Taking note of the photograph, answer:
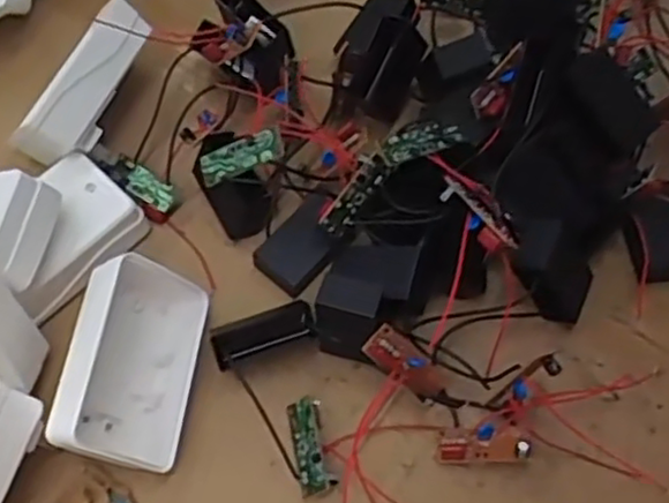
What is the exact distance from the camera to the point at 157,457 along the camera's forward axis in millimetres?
370

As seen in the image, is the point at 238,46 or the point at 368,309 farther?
the point at 238,46

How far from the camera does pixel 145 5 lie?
0.500 m

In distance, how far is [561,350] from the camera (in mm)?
401

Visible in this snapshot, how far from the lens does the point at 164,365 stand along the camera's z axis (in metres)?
0.385

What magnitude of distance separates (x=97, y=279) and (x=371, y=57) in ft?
0.627

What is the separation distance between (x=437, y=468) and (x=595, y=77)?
20.3 centimetres

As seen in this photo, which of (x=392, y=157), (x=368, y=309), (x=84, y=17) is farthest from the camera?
(x=84, y=17)

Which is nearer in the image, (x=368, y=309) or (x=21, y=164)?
(x=368, y=309)

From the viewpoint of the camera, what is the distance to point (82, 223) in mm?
402

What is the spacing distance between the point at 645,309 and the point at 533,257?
0.081m

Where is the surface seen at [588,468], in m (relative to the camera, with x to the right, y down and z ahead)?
(0.119, 0.102, 0.370)

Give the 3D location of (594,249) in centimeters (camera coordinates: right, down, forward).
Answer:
(13.5, -0.1, 41.3)

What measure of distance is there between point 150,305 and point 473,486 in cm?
17.6

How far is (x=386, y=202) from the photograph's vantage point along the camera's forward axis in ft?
1.275

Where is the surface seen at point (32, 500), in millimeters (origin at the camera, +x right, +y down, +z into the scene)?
(-140, 115, 365)

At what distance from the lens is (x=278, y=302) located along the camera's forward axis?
0.402m

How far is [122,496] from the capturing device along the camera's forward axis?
36.5 centimetres

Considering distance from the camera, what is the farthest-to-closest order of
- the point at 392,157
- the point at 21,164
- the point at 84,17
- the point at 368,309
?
the point at 84,17
the point at 21,164
the point at 392,157
the point at 368,309

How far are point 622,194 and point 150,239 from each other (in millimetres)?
243

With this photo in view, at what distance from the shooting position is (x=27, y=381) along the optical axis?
1.214ft

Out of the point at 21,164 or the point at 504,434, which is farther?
the point at 21,164

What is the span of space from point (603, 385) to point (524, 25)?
22.8 cm
